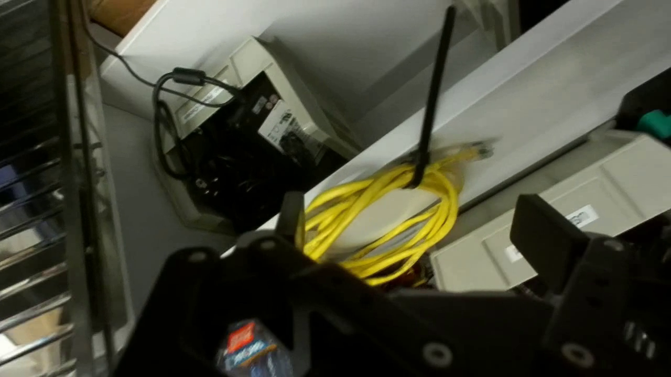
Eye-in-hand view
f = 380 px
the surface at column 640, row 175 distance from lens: 276 mm
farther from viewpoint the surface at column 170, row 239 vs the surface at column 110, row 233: The surface at column 170, row 239
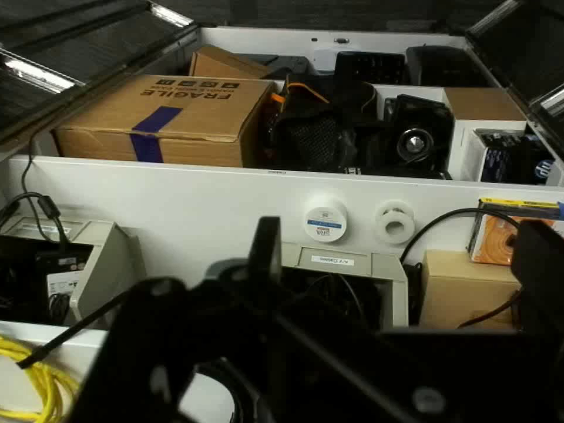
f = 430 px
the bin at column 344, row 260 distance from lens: 605 mm
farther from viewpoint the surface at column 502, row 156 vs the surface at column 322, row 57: The surface at column 322, row 57
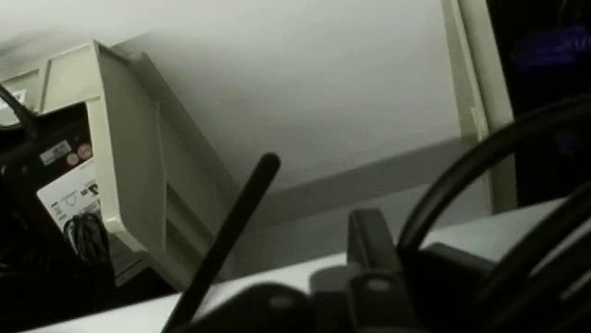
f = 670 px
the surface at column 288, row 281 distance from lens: 212 mm
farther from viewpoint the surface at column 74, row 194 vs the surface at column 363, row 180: The surface at column 363, row 180
